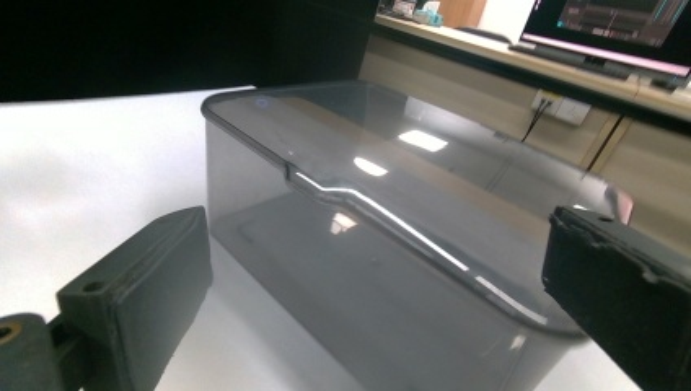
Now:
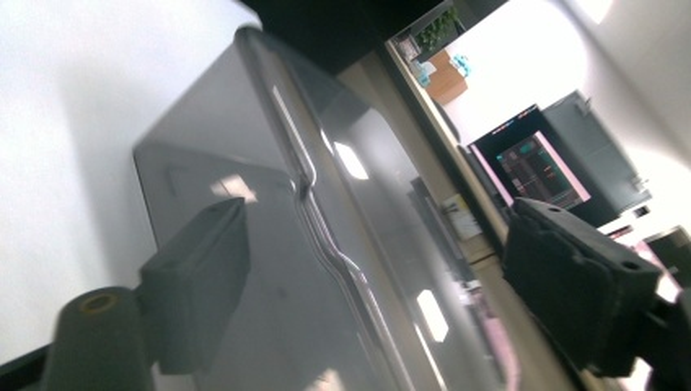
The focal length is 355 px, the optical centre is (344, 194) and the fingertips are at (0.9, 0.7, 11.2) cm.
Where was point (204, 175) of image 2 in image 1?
[269, 216]
